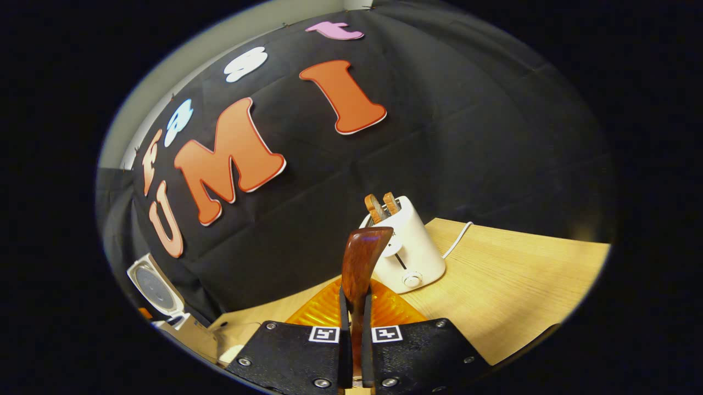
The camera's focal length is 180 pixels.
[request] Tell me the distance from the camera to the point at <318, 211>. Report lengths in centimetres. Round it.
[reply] 46 centimetres
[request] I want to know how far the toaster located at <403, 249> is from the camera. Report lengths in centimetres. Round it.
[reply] 26 centimetres
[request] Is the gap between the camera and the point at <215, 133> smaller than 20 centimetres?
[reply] No
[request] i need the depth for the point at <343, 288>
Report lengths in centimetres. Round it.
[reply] 11 centimetres
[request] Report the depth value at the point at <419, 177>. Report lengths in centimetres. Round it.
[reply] 49 centimetres
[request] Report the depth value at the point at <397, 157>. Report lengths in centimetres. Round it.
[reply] 47 centimetres
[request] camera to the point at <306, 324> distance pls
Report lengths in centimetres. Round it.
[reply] 7 centimetres
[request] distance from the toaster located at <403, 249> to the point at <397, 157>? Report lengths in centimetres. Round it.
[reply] 31 centimetres
